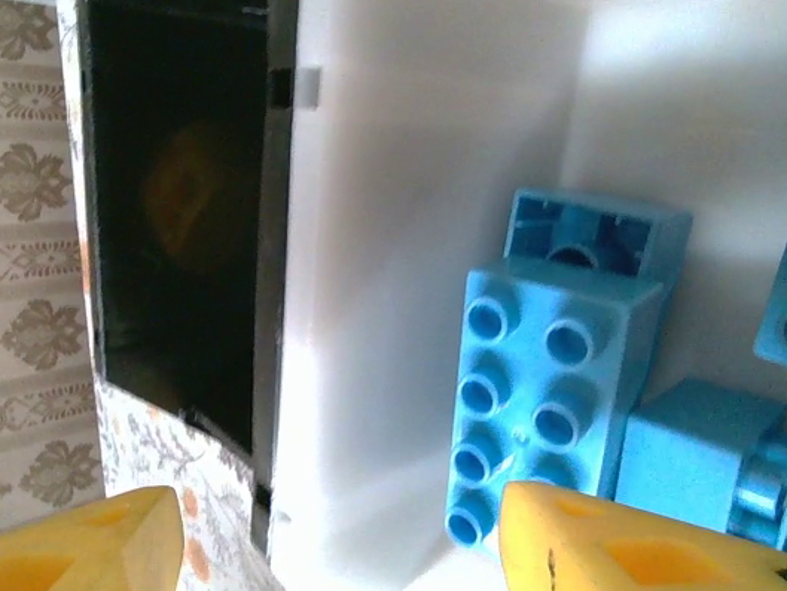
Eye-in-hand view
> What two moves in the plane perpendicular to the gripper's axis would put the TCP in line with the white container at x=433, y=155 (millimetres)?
19 mm right and 47 mm up.
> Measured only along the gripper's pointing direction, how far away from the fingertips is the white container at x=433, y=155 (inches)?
1.7 in.
